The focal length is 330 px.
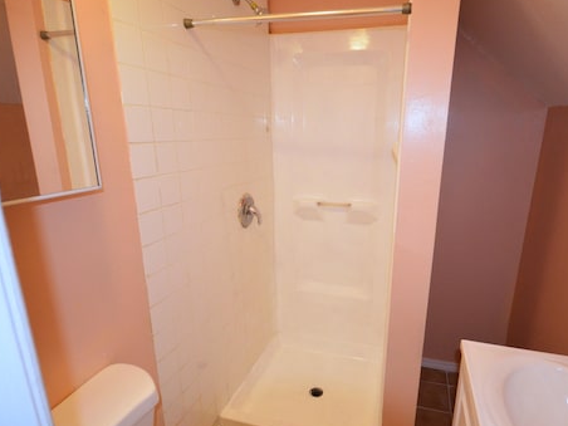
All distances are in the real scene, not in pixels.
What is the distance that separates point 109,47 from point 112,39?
0.03 m

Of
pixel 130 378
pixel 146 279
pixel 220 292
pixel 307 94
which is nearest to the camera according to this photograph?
pixel 130 378

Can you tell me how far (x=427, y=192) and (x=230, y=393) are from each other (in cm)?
148

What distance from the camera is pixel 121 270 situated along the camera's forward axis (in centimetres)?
105

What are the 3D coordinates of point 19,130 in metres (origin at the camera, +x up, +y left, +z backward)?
(0.18, 0.57, -0.75)

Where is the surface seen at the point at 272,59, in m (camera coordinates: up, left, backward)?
(0.92, 0.07, -2.05)

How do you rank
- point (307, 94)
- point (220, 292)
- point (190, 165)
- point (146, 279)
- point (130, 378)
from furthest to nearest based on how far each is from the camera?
point (307, 94)
point (220, 292)
point (190, 165)
point (146, 279)
point (130, 378)

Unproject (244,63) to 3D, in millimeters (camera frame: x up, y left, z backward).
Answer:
(770, 198, -1755)

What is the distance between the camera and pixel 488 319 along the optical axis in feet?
6.52

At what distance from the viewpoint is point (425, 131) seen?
1.05 metres

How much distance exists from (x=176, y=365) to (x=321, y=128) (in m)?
1.51

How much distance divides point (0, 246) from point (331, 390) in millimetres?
1990

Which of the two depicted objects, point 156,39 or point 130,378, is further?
point 156,39

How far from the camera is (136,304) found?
1116mm

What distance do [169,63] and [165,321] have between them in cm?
95

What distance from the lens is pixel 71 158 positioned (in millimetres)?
888

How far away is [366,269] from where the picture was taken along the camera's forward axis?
2.14 m

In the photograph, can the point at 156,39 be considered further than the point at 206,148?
No

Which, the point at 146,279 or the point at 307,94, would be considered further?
the point at 307,94

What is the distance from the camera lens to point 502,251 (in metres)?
1.89

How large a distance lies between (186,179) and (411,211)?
869mm

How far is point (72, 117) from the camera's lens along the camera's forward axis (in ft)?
2.92

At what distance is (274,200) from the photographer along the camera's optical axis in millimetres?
2232
